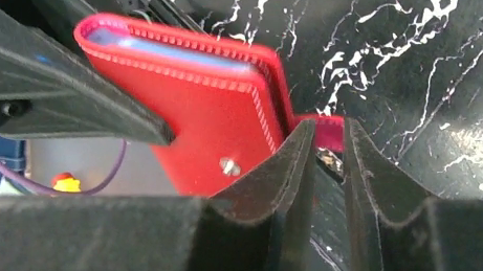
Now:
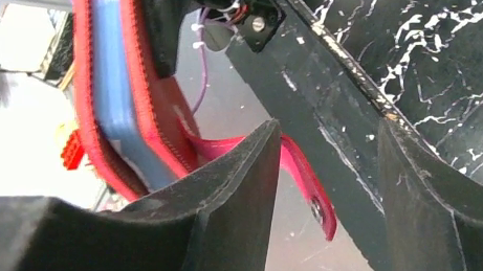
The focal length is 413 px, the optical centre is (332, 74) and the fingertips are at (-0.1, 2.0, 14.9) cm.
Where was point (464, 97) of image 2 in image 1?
[397, 135]
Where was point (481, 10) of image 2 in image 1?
[402, 44]
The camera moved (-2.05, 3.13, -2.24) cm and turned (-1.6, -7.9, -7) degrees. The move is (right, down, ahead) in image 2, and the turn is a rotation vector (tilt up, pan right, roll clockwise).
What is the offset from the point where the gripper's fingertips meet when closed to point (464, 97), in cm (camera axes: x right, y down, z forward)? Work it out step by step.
Match in image 1: (397, 135)
Lens distortion: small
With the camera's turn undone = (397, 135) rotated by (1.6, 7.9, 7) degrees = (449, 136)
Parallax in y = 136 - 97 = 39 px
Pixels from centre = 136 - 74 = 62 px
Depth = (focal length · move down - pixels from centre · move ahead) / parallax = (413 · 3.13 - 62 · (-2.24)) / 39 = (1292.69 - (-138.88)) / 39 = 1431.57 / 39 = 36.7 cm
Right of the camera = (x - centre x) · depth / focal length = (464 - 332) · 36.7 / 413 = 11.7 cm
Down from the camera = (y - centre y) · depth / focal length = (97 - 74) · 36.7 / 413 = 2.0 cm
Offset = (right, down, depth) - fingertips = (11.7, 2.0, 36.7) - (-0.1, 2.0, 14.9) = (11.8, 0.0, 21.8) cm
Is that point where the fingertips would close? no
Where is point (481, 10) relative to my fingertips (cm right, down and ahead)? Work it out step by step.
Match in image 1: (402, 44)
Lens distortion: small
With the camera's turn undone = (402, 44) rotated by (1.6, 7.9, 7) degrees = (466, 44)
Parallax in y = 44 - 10 = 34 px
Pixels from centre = 44 - 74 = -30 px
Depth = (focal length · move down - pixels from centre · move ahead) / parallax = (413 · 3.13 - (-30) · (-2.24)) / 34 = (1292.69 - 67.2) / 34 = 1225.49 / 34 = 36.0 cm
Right of the camera = (x - centre x) · depth / focal length = (481 - 332) · 36.0 / 413 = 13.0 cm
Down from the camera = (y - centre y) · depth / focal length = (10 - 74) · 36.0 / 413 = -5.6 cm
Offset = (right, down, depth) - fingertips = (13.0, -5.6, 36.0) - (-0.1, 2.0, 14.9) = (13.1, -7.6, 21.1) cm
Is that point where the fingertips would close? no
